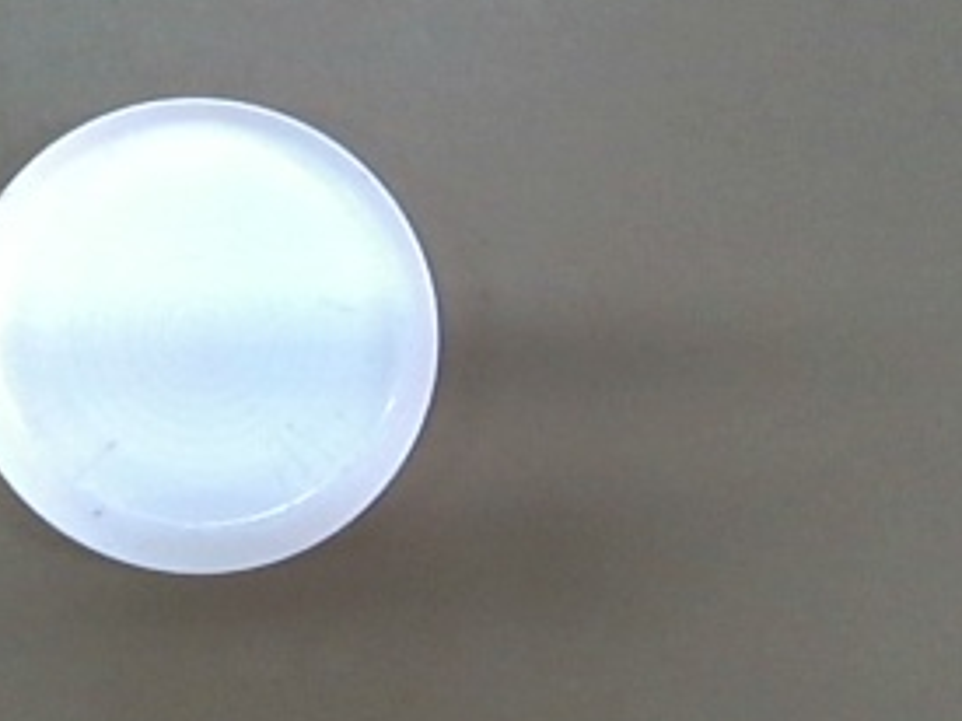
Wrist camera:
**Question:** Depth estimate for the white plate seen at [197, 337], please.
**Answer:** 53.3 centimeters

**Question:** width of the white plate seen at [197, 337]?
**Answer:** 18.3 centimeters

